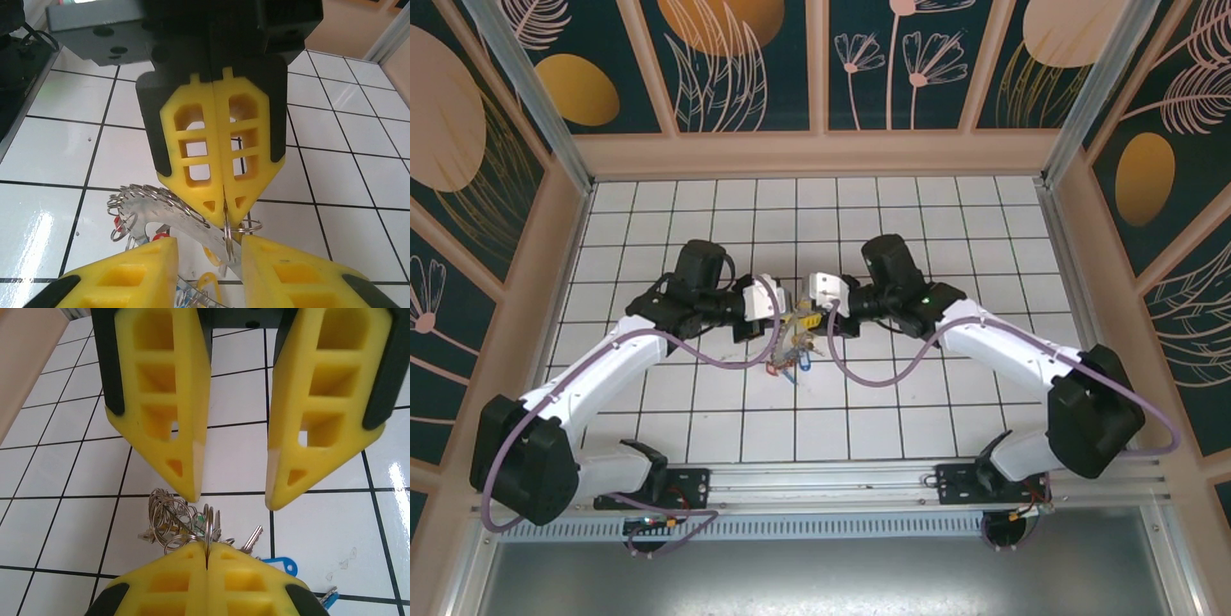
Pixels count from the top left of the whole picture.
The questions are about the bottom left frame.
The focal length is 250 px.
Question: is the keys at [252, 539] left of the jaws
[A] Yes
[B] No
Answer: B

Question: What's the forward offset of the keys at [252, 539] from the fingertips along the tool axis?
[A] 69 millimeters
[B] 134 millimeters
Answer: B

